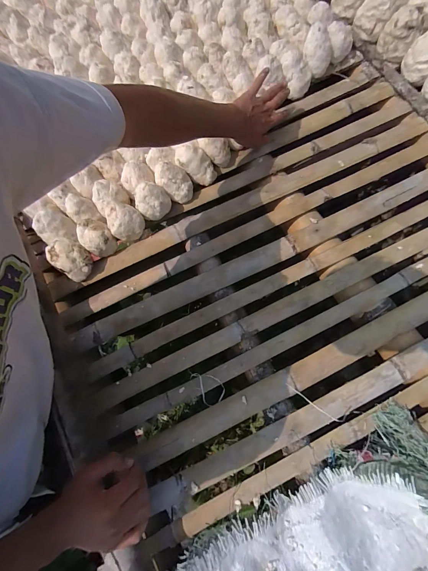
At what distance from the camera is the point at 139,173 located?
606mm

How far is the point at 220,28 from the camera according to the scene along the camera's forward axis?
719 mm

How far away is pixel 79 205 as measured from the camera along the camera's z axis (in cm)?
59.0

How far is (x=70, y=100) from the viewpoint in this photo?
0.293 meters

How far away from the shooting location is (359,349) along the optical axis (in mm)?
547

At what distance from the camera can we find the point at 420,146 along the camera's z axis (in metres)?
0.674

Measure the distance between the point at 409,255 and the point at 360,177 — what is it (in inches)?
8.08

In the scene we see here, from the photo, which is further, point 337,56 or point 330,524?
point 337,56

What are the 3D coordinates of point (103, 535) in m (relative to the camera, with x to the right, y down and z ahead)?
(-0.144, 0.324, 0.376)

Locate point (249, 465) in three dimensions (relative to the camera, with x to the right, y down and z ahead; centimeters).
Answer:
(6.2, 30.9, 50.0)

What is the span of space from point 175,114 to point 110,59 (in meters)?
0.450

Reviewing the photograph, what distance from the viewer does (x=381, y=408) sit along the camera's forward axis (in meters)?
0.512

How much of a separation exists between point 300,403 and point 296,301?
0.190 m

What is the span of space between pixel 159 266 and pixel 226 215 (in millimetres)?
184

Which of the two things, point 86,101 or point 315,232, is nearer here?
point 86,101

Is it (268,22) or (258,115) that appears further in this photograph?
(268,22)

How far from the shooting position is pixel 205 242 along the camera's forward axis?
2.050 feet

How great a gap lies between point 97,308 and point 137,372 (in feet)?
0.513

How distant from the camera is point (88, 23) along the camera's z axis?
712 millimetres

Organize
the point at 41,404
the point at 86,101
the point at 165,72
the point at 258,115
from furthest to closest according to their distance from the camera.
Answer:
the point at 165,72
the point at 258,115
the point at 41,404
the point at 86,101

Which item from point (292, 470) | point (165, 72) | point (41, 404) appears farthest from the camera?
point (165, 72)

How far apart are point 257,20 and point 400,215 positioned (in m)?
0.582

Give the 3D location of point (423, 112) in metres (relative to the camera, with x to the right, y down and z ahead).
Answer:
(0.499, -0.411, 0.691)
